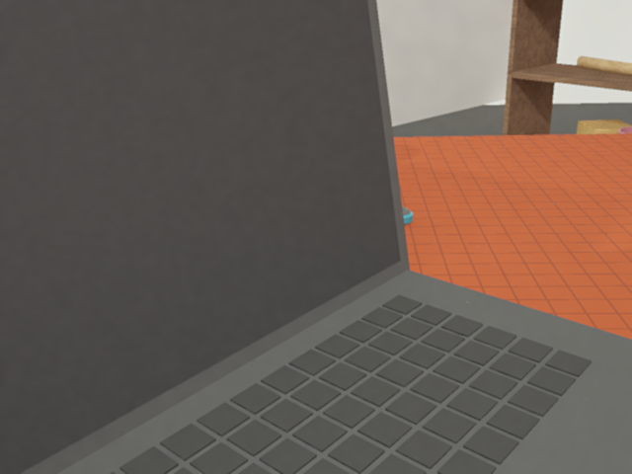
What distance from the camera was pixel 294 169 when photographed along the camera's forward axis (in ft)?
1.13

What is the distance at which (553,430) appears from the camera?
27.7 cm

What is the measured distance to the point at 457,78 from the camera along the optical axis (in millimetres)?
4477

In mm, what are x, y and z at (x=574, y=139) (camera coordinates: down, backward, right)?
(-109, -761, 290)

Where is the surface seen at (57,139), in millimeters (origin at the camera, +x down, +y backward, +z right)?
(-36, -251, -96)

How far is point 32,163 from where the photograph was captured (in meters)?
0.24

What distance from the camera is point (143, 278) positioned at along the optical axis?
28.2cm

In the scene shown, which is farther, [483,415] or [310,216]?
[310,216]

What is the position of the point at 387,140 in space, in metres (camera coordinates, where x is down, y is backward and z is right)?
(-0.057, -0.400, 0.042)

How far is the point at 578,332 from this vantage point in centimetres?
34.8

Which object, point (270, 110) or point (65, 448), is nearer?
point (65, 448)

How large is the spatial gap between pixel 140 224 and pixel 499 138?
0.58m

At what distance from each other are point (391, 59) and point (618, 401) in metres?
3.91

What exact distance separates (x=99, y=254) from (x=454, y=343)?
0.18 m

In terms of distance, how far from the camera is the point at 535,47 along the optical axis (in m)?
1.55

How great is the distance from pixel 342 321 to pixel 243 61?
0.475 feet

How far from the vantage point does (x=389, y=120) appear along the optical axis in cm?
40.0

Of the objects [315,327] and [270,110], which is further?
[315,327]

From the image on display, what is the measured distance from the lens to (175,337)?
0.30 m

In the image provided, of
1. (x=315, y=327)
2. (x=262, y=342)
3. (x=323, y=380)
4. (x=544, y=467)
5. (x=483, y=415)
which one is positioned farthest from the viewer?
(x=315, y=327)

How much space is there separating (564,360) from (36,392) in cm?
23.3

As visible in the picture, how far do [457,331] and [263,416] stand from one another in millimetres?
117

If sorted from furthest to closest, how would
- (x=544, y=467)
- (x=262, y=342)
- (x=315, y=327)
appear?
(x=315, y=327)
(x=262, y=342)
(x=544, y=467)
